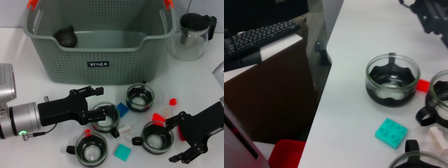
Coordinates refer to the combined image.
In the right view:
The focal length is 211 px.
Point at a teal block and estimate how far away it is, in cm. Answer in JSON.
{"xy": [391, 133], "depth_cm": 27.4}
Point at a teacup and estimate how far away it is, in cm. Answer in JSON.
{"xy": [392, 80], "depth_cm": 34.2}
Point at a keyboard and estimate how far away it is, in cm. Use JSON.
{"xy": [259, 35], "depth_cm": 82.5}
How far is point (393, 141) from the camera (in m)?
0.266
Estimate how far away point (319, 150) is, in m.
0.276
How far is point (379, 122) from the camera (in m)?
0.295
